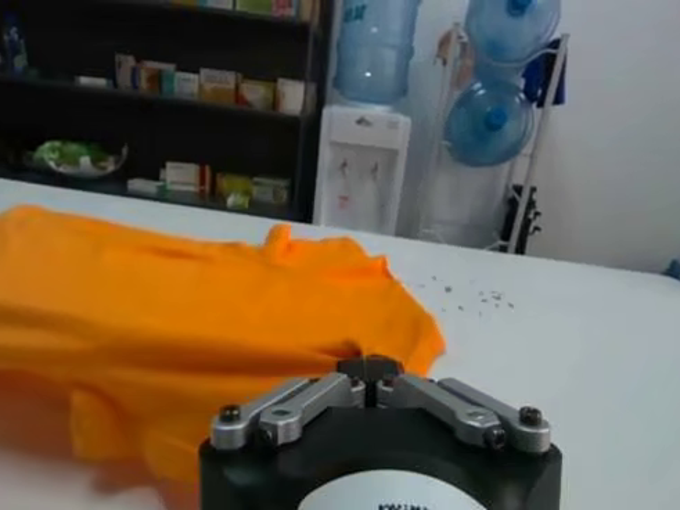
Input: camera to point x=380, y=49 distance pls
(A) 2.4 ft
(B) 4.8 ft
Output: (B) 4.8 ft
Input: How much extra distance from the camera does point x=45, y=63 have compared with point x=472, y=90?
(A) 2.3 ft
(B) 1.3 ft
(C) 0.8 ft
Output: (B) 1.3 ft
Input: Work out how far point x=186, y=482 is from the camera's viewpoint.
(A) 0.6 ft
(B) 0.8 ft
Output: (B) 0.8 ft
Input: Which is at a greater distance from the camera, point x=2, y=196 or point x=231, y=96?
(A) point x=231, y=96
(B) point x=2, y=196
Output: (A) point x=231, y=96
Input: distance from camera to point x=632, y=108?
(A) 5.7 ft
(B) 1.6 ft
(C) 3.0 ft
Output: (A) 5.7 ft
